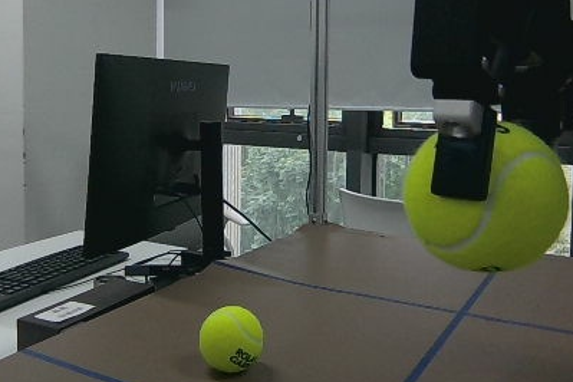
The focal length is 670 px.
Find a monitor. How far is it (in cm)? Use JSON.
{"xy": [150, 102], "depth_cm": 115.4}
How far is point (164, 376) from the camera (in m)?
0.696
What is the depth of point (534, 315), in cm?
89.3
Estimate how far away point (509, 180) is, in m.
0.272
